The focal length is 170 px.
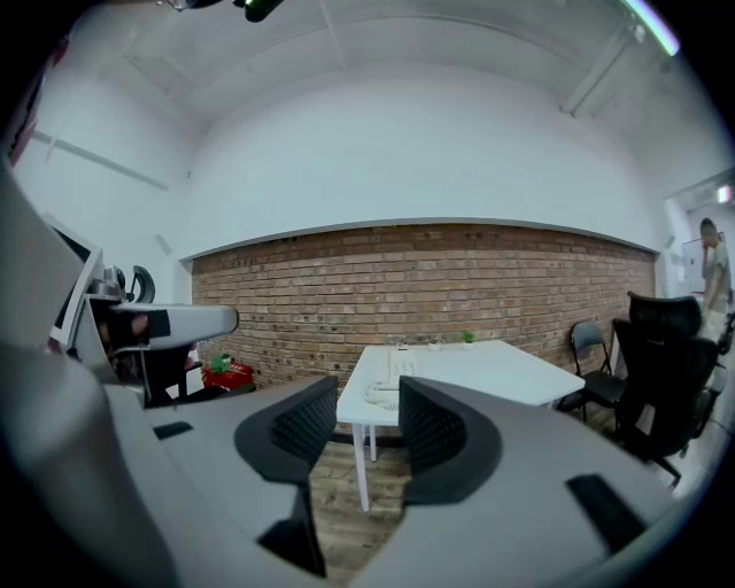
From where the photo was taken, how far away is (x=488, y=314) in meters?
0.86

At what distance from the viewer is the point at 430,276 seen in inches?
36.37

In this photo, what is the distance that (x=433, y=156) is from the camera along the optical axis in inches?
31.11

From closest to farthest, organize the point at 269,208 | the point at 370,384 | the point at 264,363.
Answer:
the point at 370,384 → the point at 269,208 → the point at 264,363

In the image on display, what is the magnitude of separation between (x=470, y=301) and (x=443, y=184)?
0.65 meters

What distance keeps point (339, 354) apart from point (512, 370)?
0.86 m

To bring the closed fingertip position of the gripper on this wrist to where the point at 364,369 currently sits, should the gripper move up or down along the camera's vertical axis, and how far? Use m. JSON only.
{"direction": "down", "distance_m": 0.259}

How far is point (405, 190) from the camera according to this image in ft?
2.67

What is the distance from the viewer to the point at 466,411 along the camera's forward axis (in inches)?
2.37

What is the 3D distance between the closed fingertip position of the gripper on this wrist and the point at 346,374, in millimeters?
991

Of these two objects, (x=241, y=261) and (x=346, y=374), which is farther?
(x=241, y=261)

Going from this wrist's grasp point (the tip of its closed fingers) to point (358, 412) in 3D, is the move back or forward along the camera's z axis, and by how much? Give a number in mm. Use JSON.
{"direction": "forward", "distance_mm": 285}

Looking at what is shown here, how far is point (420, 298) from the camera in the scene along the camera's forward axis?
0.93 metres

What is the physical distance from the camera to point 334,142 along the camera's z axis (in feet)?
2.88

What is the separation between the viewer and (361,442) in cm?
42.5

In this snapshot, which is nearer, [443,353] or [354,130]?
[443,353]

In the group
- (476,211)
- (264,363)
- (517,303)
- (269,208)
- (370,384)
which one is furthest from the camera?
(264,363)

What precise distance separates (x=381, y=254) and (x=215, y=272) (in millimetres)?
1376

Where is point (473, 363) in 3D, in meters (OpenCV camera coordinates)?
(0.443, 0.296, 0.618)

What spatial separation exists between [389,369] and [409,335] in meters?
0.40

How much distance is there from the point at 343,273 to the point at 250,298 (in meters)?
0.72

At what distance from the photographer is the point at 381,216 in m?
0.83

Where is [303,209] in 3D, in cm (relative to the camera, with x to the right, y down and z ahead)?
(-35.2, -46.5, 89.7)

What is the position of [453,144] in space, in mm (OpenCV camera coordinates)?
(511, -869, 772)

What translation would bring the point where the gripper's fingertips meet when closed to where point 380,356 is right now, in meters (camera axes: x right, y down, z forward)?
(0.077, 0.257, 0.689)

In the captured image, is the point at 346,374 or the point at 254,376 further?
the point at 254,376

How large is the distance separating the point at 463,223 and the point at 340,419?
1028 millimetres
